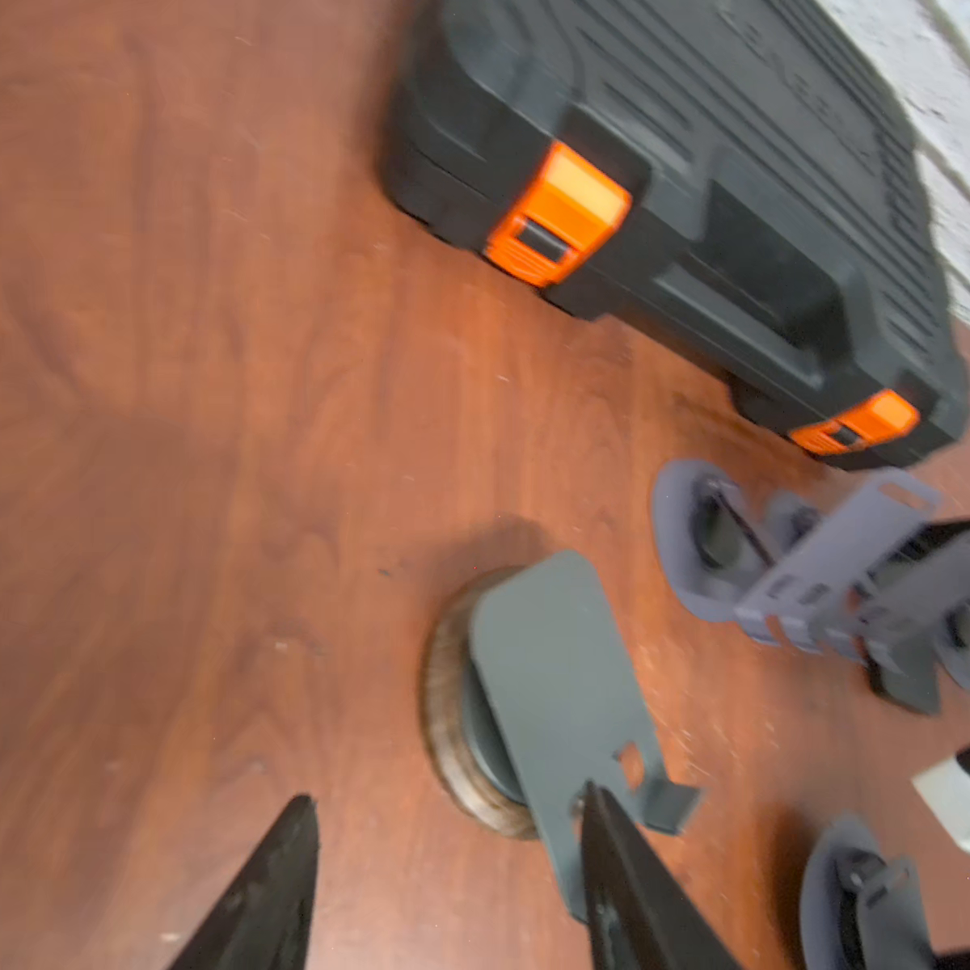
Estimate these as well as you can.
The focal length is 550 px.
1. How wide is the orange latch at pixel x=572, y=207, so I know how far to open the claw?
Maybe 3.7 centimeters.
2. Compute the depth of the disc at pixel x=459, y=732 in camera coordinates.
Approximately 18.8 centimeters.
